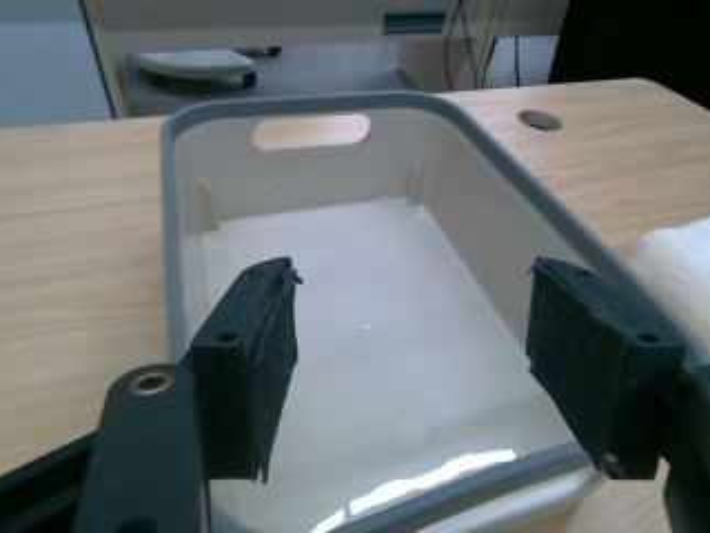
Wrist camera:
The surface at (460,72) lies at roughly 1710mm from the camera.
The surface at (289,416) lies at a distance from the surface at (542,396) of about 138mm.
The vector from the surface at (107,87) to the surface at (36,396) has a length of 1275mm.
